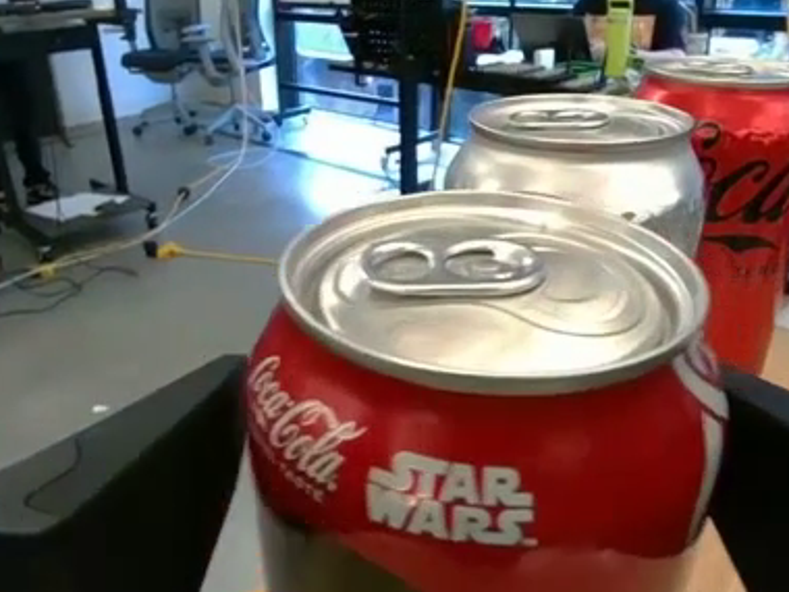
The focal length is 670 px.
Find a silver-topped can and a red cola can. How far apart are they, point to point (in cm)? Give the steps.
Silver-topped can: pixel (590, 150), depth ~ 15.0 cm
Red cola can: pixel (488, 401), depth ~ 7.3 cm
Gap in the image plane ~ 5.4 cm
Depth gap = 15.0 - 7.3 = 7.7 cm
Distance = sqrt(gap in the image plane**2 + depth gap**2) = sqrt(5.4**2 + 7.7**2) = 9.4 cm
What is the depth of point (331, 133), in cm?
427.8
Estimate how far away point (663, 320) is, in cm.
8.3
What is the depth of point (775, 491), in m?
0.078
